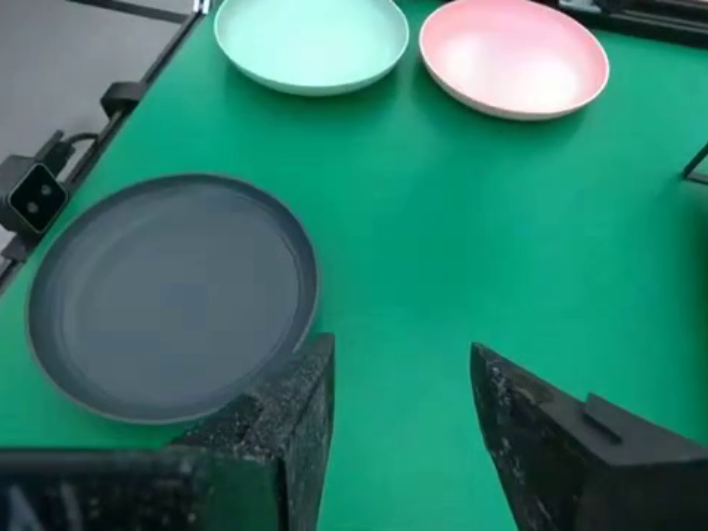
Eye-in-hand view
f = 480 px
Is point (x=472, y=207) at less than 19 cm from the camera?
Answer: no
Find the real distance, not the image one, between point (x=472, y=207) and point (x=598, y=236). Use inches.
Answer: Approximately 4.1 in.
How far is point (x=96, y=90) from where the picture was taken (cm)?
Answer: I'd estimate 161.5 cm.
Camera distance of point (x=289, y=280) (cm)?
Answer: I'd estimate 34.3 cm.
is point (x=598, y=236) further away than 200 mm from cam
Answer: yes
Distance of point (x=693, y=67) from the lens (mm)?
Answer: Somewhere near 515 mm.
